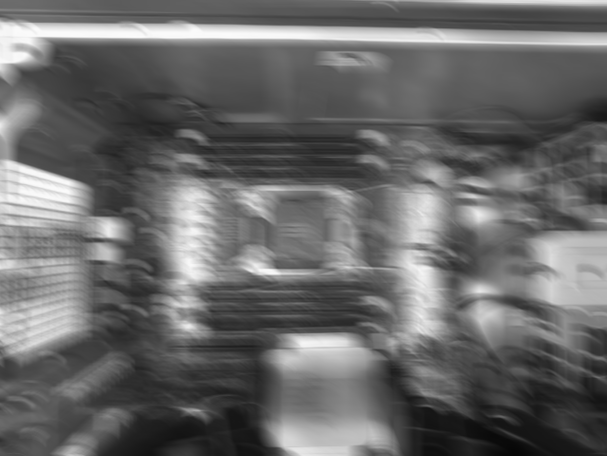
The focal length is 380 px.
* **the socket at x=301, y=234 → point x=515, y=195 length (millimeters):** 200
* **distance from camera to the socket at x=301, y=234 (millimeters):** 318
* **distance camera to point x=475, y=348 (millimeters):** 333
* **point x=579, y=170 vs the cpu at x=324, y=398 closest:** cpu at x=324, y=398
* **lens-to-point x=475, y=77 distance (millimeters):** 231
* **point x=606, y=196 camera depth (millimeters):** 255
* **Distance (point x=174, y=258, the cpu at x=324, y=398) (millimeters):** 215
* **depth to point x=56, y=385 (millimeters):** 213
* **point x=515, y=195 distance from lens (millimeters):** 340
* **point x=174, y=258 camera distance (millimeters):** 318
